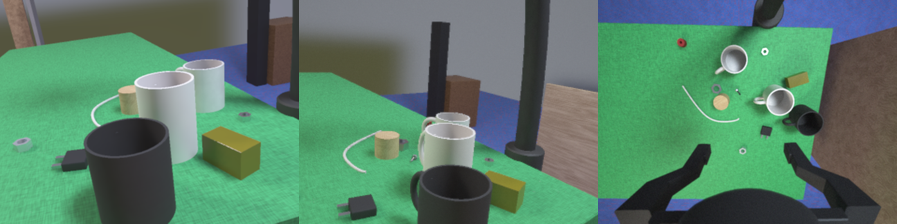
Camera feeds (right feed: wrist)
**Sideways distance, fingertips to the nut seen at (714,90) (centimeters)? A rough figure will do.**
11cm left

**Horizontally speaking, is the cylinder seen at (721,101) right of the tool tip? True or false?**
false

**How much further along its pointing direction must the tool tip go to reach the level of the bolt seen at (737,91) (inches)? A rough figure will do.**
approximately 15in

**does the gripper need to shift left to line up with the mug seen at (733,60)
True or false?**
true

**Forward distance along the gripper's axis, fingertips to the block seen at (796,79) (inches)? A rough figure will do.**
approximately 14in

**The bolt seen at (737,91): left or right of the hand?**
left

